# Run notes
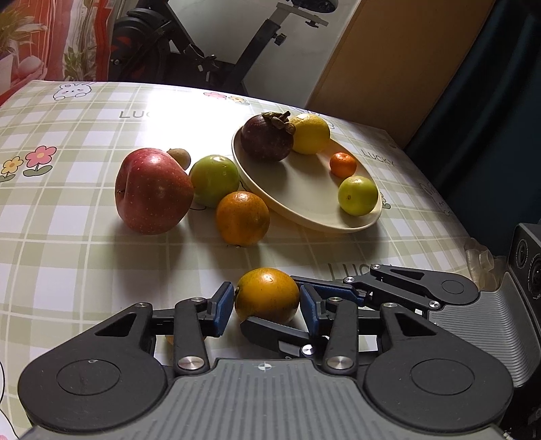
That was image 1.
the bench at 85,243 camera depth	16.0 cm
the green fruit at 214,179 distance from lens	20.1 cm
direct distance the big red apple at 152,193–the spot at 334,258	17.4 cm
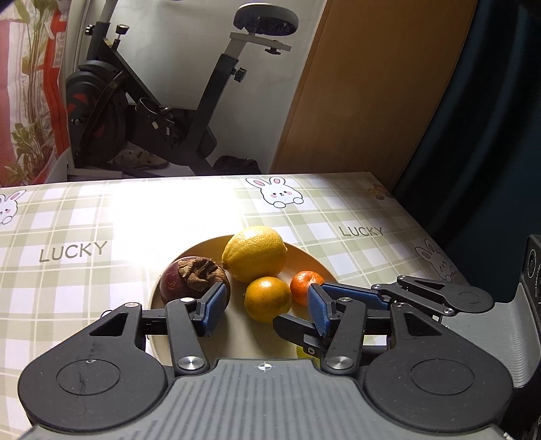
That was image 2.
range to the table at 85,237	24.8 cm
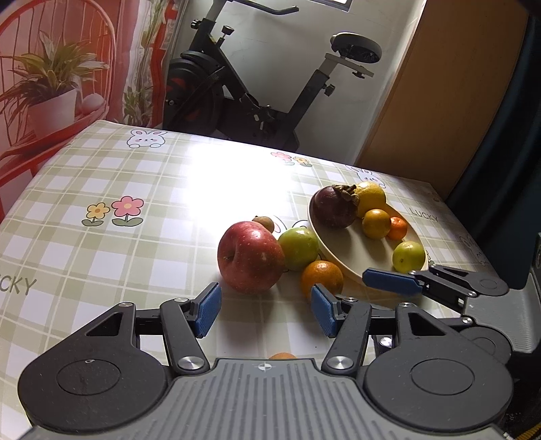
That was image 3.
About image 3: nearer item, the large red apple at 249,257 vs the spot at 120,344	The spot at 120,344
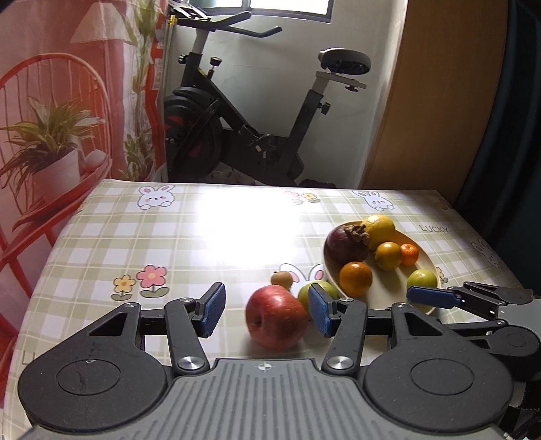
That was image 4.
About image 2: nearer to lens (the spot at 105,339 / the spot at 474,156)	The spot at 105,339
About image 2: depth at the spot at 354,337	7.3 cm
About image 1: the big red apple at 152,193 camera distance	15.3 cm
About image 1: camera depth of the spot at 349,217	28.3 cm
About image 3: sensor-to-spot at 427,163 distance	61.8 cm
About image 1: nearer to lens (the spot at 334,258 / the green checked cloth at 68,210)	The green checked cloth at 68,210
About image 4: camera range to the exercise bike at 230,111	103.3 cm
